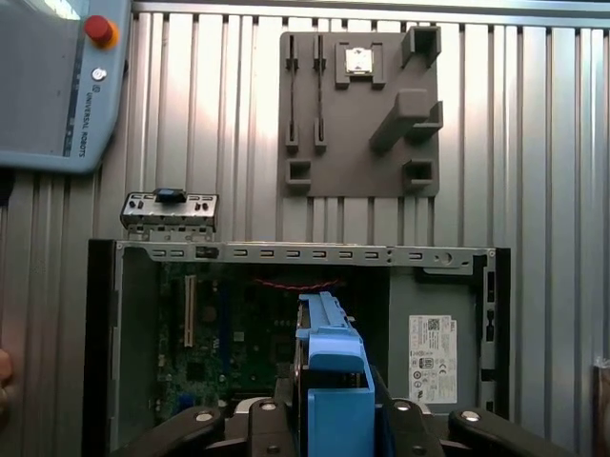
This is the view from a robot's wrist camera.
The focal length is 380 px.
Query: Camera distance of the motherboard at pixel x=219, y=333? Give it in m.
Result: 0.465
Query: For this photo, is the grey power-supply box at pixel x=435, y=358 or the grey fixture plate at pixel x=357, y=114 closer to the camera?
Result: grey power-supply box
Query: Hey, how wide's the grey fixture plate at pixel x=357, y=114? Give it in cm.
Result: 20.4
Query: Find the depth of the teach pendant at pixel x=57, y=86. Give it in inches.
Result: 18.2
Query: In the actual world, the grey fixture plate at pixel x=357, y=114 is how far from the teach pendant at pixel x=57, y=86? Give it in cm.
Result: 37.8
